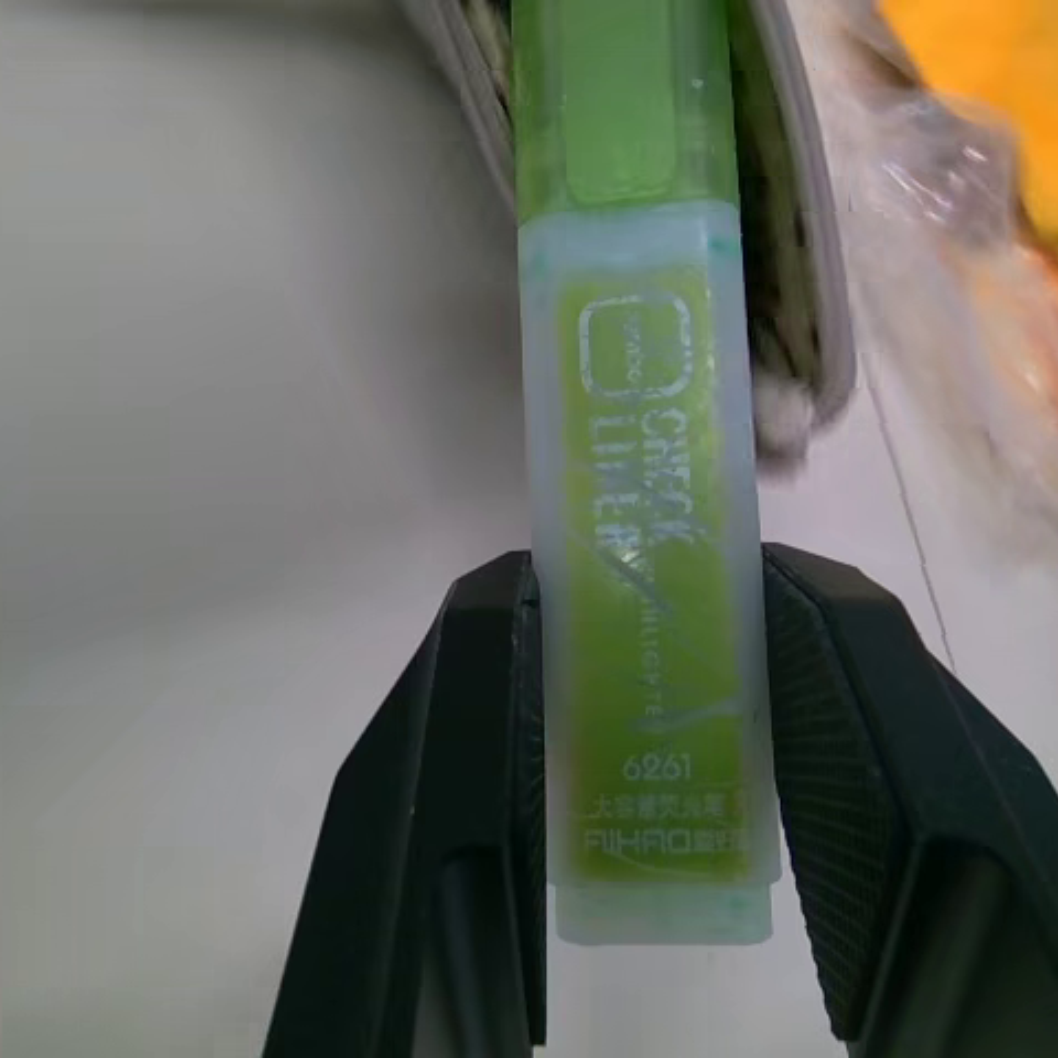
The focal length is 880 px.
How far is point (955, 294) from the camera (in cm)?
29.2
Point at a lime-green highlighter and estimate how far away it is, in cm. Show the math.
Pixel: (638, 554)
Endpoints: (533, 477), (753, 466)
Apparent size = sqrt((753 - 533)**2 + (477 - 466)**2) = 220 px
Actual size ~ 2.2 cm
Distance from the camera = focal length * actual size / apparent size = 880 * 2.2 / 220 = 8.8 cm
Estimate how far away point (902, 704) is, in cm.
6.5
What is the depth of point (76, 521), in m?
0.119
